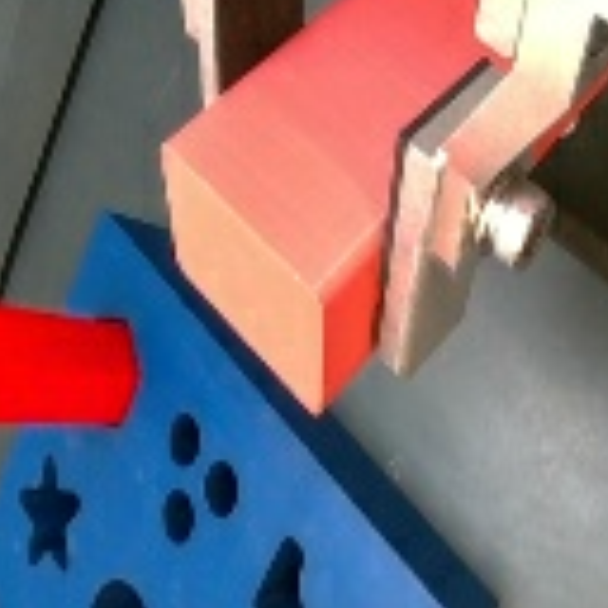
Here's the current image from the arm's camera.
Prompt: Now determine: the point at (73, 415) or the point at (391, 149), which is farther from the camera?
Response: The point at (73, 415).

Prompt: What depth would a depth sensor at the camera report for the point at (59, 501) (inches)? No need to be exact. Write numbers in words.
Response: Sixteen inches.

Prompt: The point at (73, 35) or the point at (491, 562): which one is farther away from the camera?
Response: The point at (73, 35).

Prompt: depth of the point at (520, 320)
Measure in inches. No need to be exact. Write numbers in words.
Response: Twelve inches.

